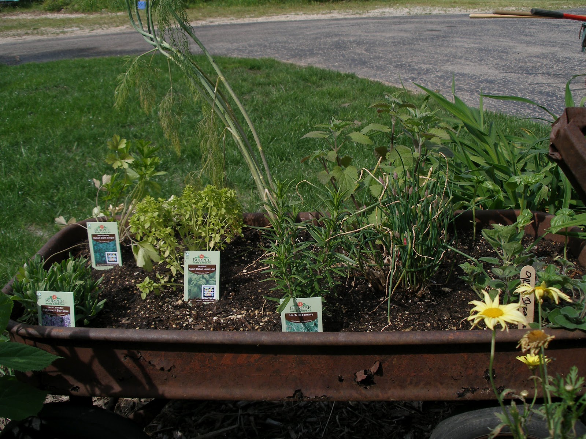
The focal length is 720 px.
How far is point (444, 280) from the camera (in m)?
1.297
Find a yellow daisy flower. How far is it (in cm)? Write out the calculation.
Location: (495, 313)
Opposite edges: (470, 310), (524, 316)
Span in the image = √((524 - 470)² + (316 - 310)²) = 54 px
True span ≈ 6.6 cm
Depth = focal length · true span / span in the image = 720 · 6.6 / 54 = 88.0 cm
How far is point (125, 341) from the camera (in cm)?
104.5
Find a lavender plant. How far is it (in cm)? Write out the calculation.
Location: (58, 281)
Opposite edges: (13, 284), (100, 289)
Span in the image = √((100 - 13)² + (289 - 284)²) = 87 px
True span ≈ 14.4 cm
Depth = focal length · true span / span in the image = 720 · 14.4 / 87 = 119.2 cm
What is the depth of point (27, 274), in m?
1.178
